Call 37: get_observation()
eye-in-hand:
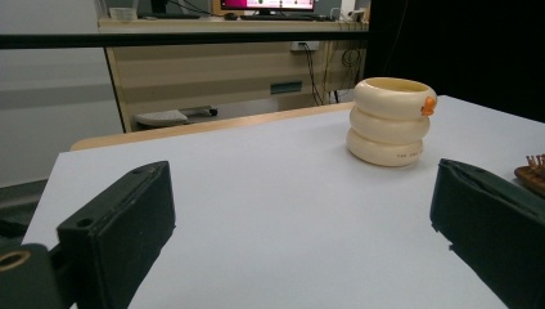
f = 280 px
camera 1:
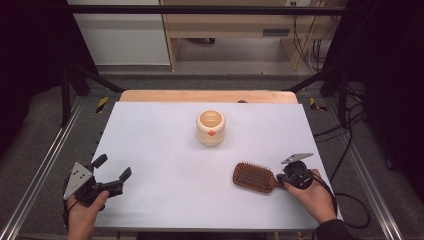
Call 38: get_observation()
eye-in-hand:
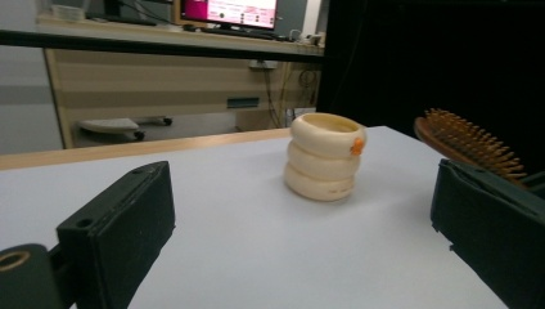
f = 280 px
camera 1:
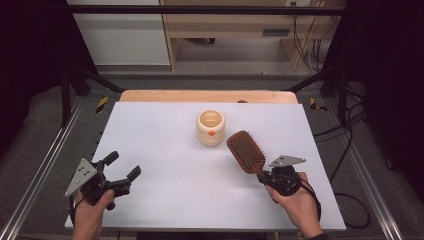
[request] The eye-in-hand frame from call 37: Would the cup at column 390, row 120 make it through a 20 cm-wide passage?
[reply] yes
